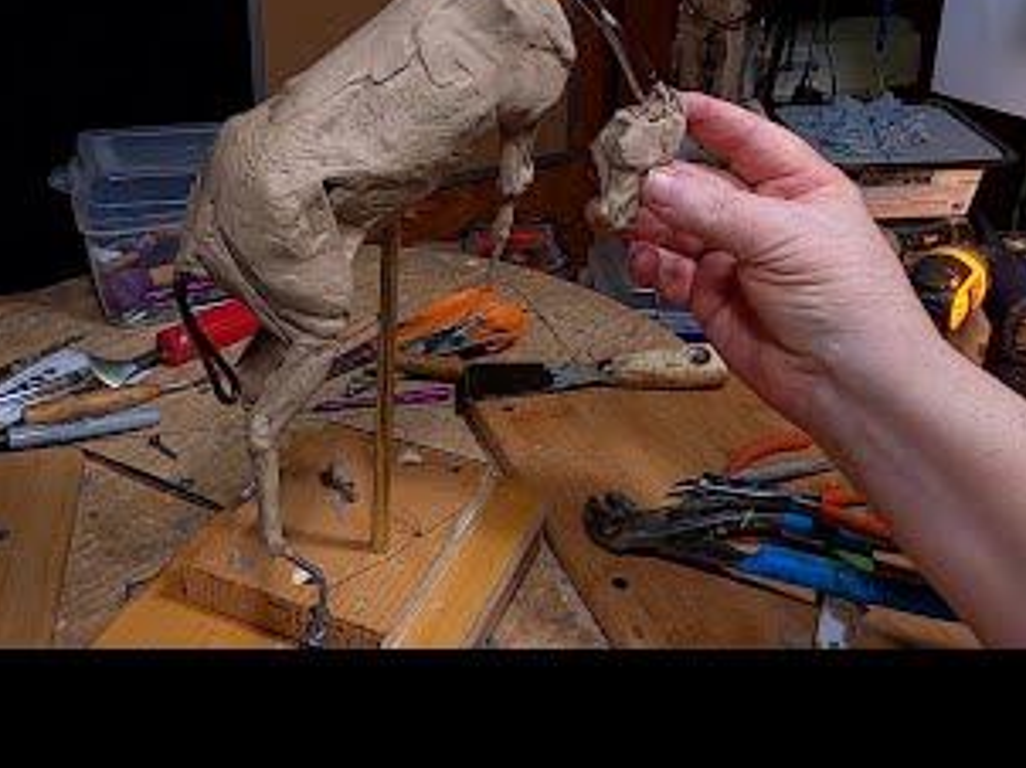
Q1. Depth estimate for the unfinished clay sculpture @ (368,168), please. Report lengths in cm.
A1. 63 centimeters

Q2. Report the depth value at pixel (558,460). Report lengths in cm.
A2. 78 centimeters

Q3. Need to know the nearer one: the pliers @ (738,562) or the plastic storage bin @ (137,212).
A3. the pliers

